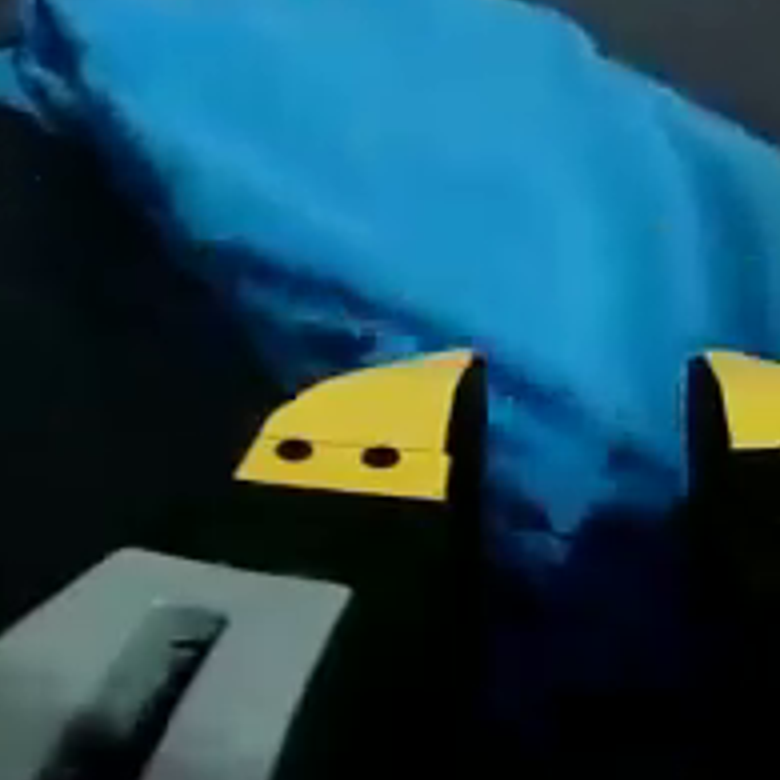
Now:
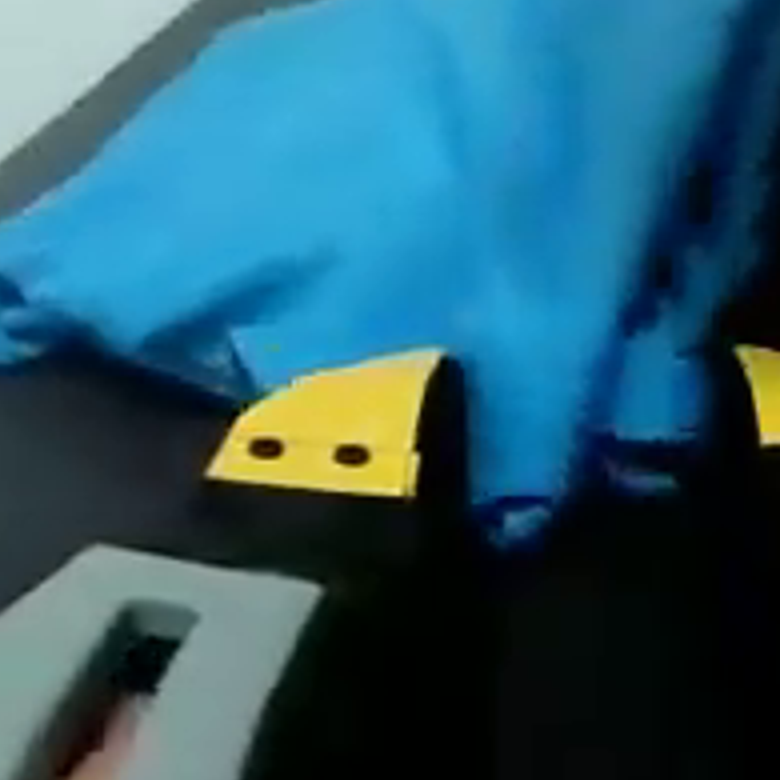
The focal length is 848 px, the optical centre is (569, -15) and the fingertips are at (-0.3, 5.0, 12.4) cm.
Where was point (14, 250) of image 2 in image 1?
[90, 23]
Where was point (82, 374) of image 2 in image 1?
[67, 167]
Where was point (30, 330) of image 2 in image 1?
[50, 100]
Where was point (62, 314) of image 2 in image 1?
[112, 124]
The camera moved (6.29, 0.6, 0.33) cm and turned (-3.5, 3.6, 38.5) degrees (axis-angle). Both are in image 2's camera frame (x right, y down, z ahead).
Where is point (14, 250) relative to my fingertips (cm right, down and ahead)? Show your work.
Match in image 1: (90, 23)
Lens distortion: too large to triangulate
Depth ≈ 23.3 cm
Right of the camera ≈ -18.9 cm
Down from the camera ≈ 9.0 cm
Offset = (right, down, depth) - fingertips = (-18.9, 9.0, 23.3) - (-0.3, 5.0, 12.4) = (-18.6, 4.0, 10.9) cm
Between the fingers? no
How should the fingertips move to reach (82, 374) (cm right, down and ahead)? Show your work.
Match in image 1: (67, 167)
Lens distortion: too large to triangulate
Depth ≈ 21.1 cm
Right of the camera ≈ -15.1 cm
Down from the camera ≈ 12.1 cm
Offset = (right, down, depth) - fingertips = (-15.1, 12.1, 21.1) - (-0.3, 5.0, 12.4) = (-14.8, 7.1, 8.7) cm
Between the fingers? no
